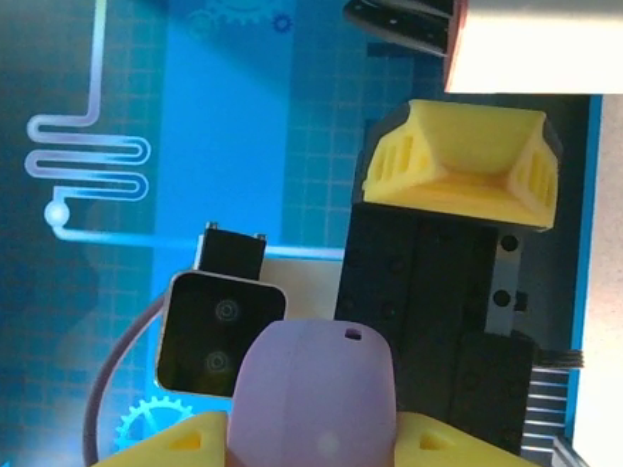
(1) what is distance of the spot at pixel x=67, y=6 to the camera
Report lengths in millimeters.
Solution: 846 mm.
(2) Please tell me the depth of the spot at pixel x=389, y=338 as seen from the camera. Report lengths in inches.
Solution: 7.5 in.
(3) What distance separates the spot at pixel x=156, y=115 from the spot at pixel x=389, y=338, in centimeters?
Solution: 71.8 cm.
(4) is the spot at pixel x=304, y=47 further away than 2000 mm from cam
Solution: No.
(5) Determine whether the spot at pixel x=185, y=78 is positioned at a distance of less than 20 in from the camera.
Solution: No.
